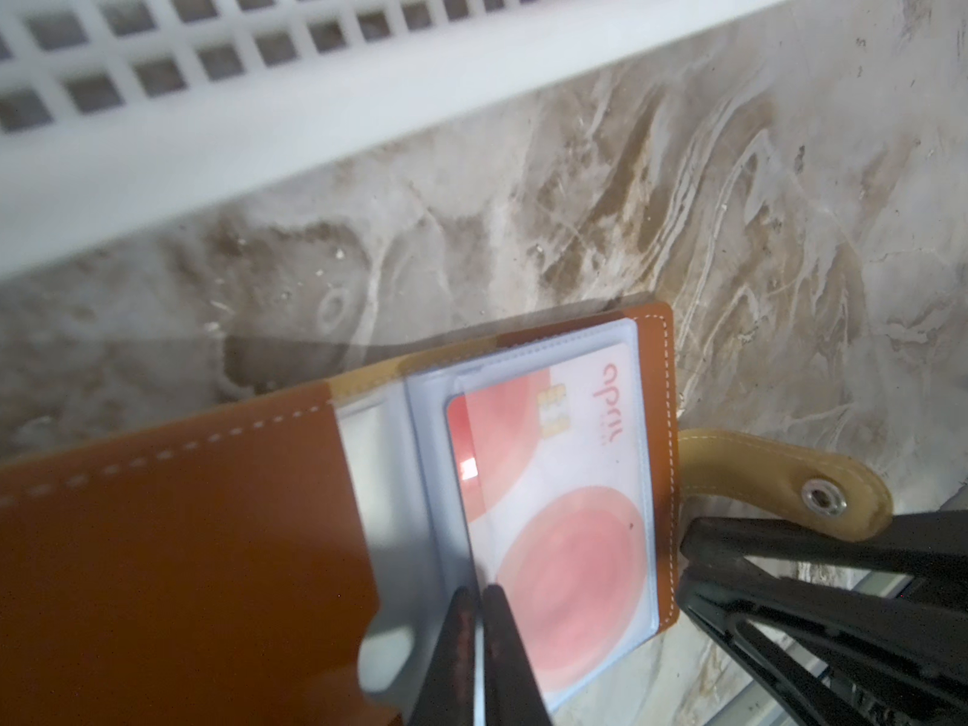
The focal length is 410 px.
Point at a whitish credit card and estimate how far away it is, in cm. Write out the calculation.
Pixel: (564, 533)
Edges: (537, 371), (592, 669)
Size in the image = sqrt((592 - 537)^2 + (669 - 371)^2) = 303 px
True size: about 8.2 cm
Distance from the camera = focal length * true size / size in the image = 410 * 8.2 / 303 = 11.1 cm
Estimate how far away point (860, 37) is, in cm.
16.1
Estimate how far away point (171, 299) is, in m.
0.07
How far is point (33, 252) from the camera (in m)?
0.06
